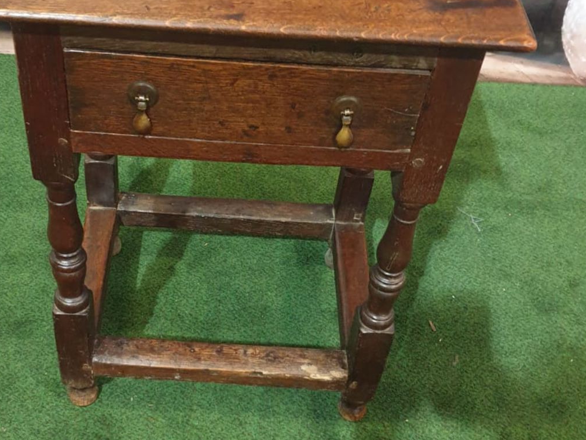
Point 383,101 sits 1.27 meters from the camera.
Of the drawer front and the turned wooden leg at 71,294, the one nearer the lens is the drawer front.
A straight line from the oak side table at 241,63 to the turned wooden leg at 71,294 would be 0.49 meters long.
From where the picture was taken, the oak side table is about 1.24 meters away.
